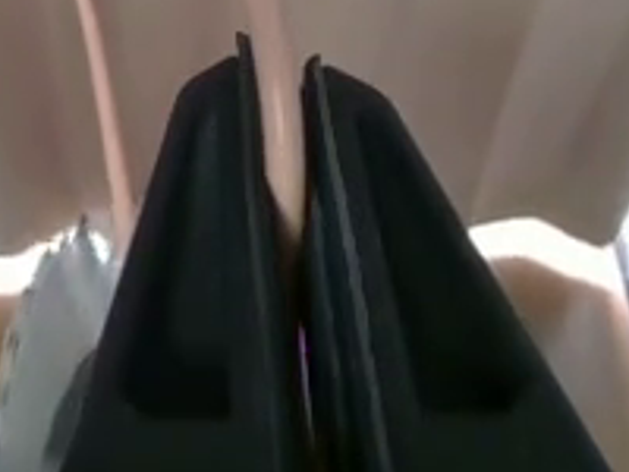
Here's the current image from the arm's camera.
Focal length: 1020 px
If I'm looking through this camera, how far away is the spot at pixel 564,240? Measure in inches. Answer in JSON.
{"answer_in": 51.6}
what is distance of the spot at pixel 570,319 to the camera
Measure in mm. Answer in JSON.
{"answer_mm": 1274}
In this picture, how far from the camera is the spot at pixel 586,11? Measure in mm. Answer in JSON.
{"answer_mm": 1046}
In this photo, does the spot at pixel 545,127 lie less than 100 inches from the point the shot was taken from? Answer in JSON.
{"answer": true}
